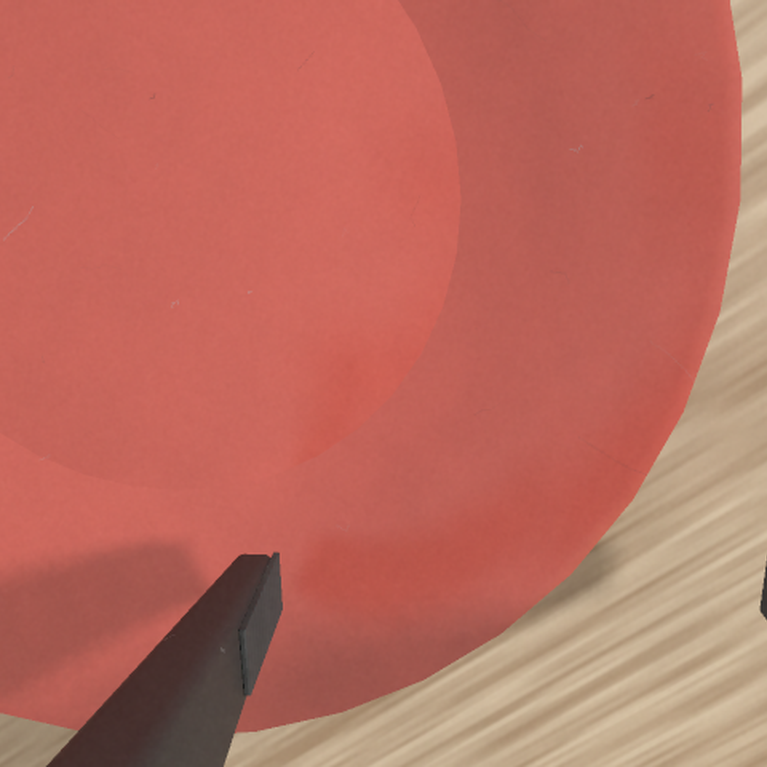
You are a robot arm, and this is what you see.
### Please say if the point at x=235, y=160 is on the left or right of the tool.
left

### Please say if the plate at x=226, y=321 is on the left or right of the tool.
left

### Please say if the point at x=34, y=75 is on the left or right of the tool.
left

